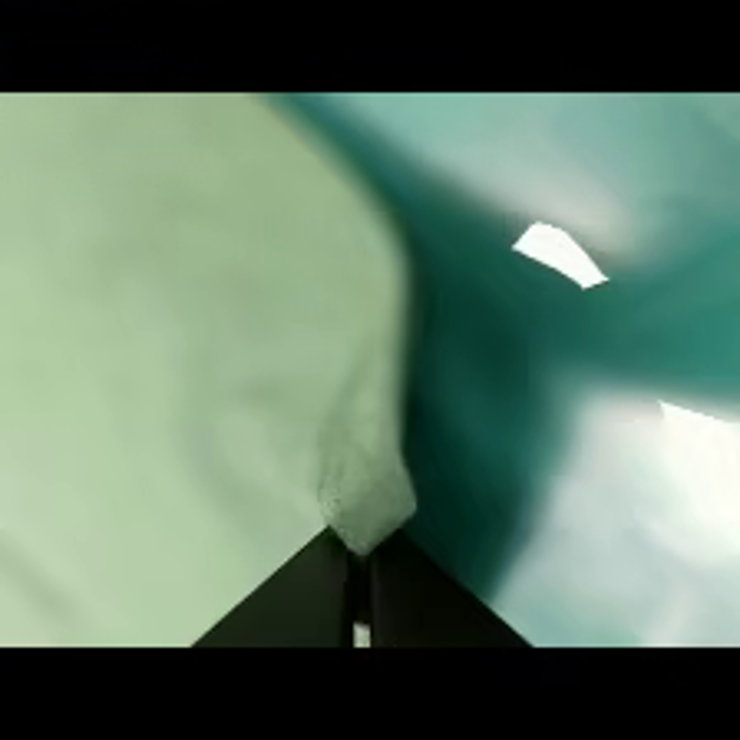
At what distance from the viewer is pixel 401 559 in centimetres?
16.1

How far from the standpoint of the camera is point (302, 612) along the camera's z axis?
0.14m
